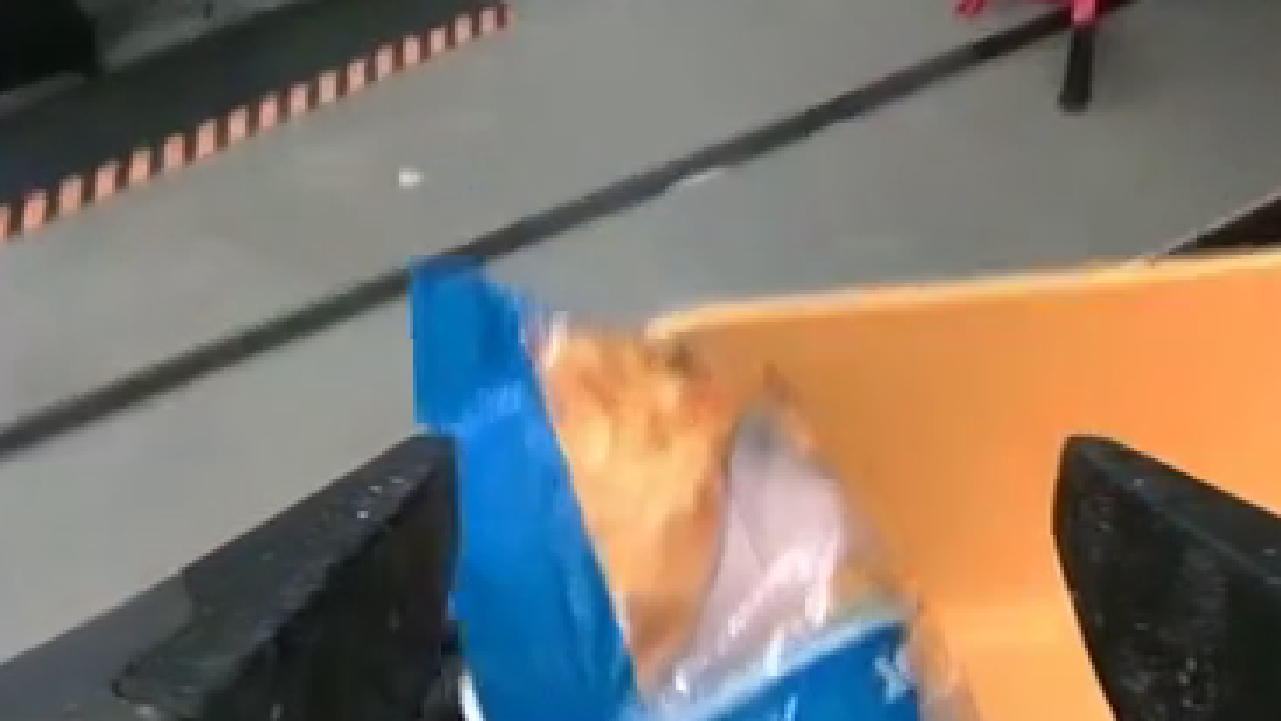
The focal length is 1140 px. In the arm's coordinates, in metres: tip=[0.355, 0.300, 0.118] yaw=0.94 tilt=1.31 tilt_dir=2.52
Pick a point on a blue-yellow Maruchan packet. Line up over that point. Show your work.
Blue-yellow Maruchan packet: at (673, 638)
Going straight down, the gripper lands at: (752, 582)
Error right in the picture ≈ -0.009 m
Error up in the picture ≈ -0.006 m
Picture right, in the arm's axes = (cos(yaw), sin(yaw)) = (cos(0.94), sin(0.94)) = (0.590, 0.808)
Picture up, in the arm's axes = (-sin(yaw), cos(yaw)) = (-0.808, 0.590)
Move = error right × picture right + error up × picture up = -0.009 × (0.590, 0.808) + (-0.006) × (-0.808, 0.590) = (0.000, -0.011) m
Goal = tip + move = (0.355, 0.300) + (0.000, -0.011) = (0.355, 0.289) m
Length of the move = √(0.000² + (-0.011)²) = 0.011 m
Already lined up (within 0.02 m)? 0.011 < 0.02, so yes
